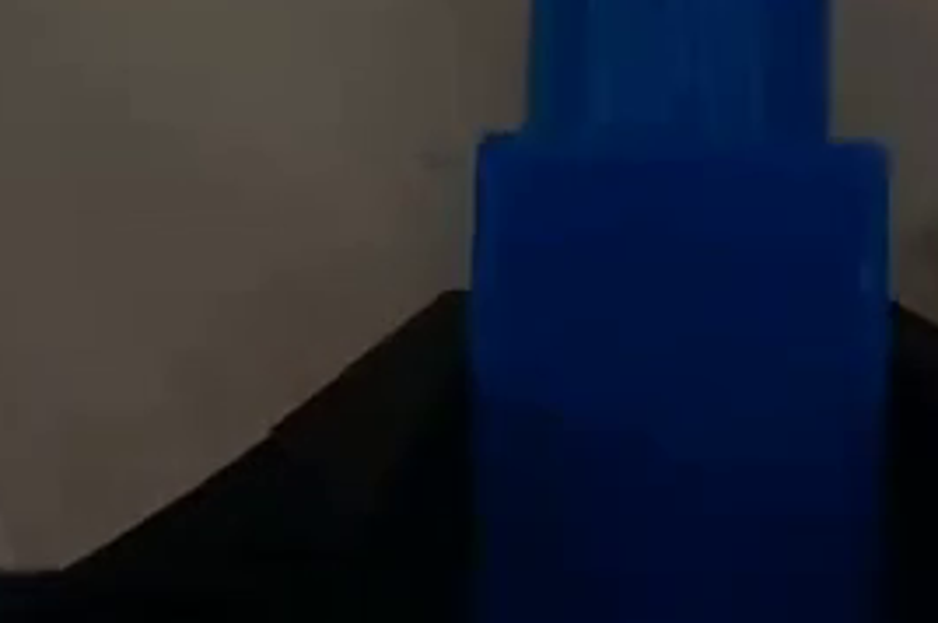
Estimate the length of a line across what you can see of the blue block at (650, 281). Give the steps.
Physical size ≈ 3.2 cm
Endpoints: (474, 281), (887, 281)
Size in pixels = 887 − 474 = 413 px
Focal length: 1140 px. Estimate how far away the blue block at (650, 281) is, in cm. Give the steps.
Distance from the camera = focal length × physical size ÷ size in pixels = 1140 × 3.2 ÷ 413 = 8.8 cm
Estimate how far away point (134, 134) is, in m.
0.121
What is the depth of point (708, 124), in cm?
9.1
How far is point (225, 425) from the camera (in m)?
0.118
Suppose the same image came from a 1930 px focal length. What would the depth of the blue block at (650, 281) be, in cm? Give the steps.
Distance from the camera = focal length × physical size ÷ size in pixels = 1930 × 3.2 ÷ 413 = 15.0 cm
